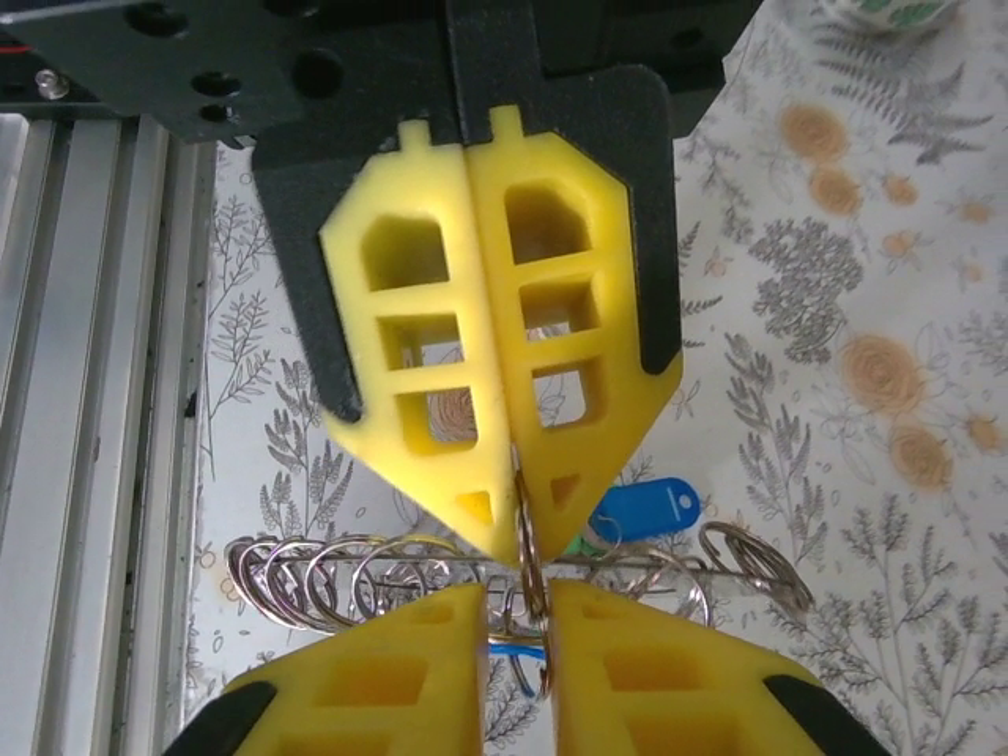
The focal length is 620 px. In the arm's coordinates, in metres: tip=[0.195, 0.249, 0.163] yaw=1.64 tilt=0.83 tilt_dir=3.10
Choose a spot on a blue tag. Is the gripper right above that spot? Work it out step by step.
Blue tag: at (655, 507)
Where the gripper would land: (462, 622)
Gap right in the picture ≈ 0.076 m
Gap up in the picture ≈ 0.042 m
Picture right, in the arm's axes = (cos(yaw), sin(yaw)) = (cos(1.64), sin(1.64)) = (-0.069, 0.998)
Picture up, in the arm's axes = (-sin(yaw), cos(yaw)) = (-0.998, -0.069)
Move = gap right · picture right + gap up · picture up = 0.076 · (-0.069, 0.998) + 0.042 · (-0.998, -0.069) = (-0.047, 0.073) m
Goal = tip + move = (0.195, 0.249) + (-0.047, 0.073) = (0.148, 0.322) m
Distance to move = √((-0.047)² + 0.073²) = 0.087 m
Lined up (within 0.02 m)? 0.087 ≥ 0.02, so no
